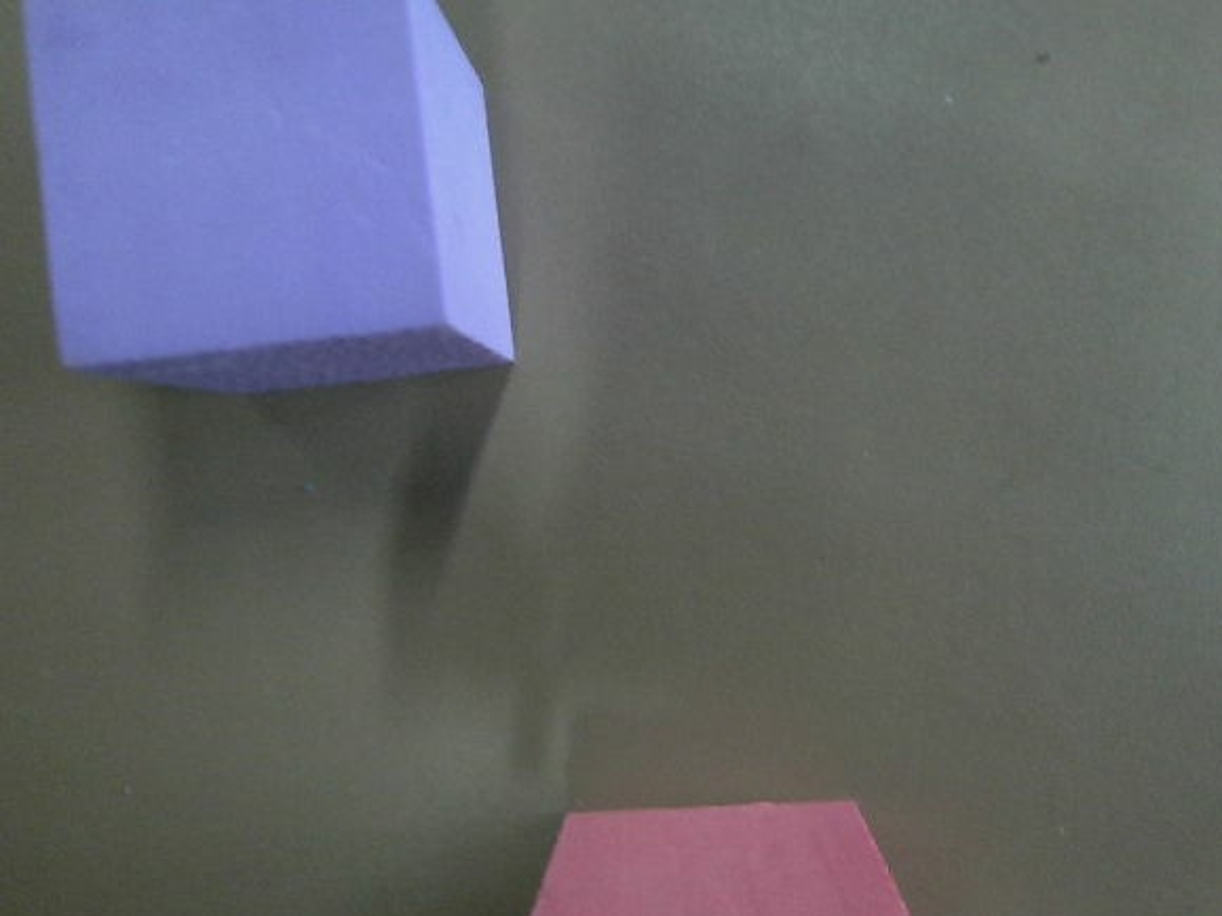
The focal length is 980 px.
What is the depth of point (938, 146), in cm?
20.7
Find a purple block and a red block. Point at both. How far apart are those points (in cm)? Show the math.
Purple block: pixel (256, 169), depth ~ 14.7 cm
Red block: pixel (718, 893), depth ~ 16.9 cm
Offset across the image ~ 13.8 cm
Depth offset = 16.9 - 14.7 = 2.2 cm
Total distance = sqrt(offset across the image**2 + depth offset**2) = sqrt(13.8**2 + 2.2**2) = 14.0 cm
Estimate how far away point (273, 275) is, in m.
0.15
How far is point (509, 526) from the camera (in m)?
0.21
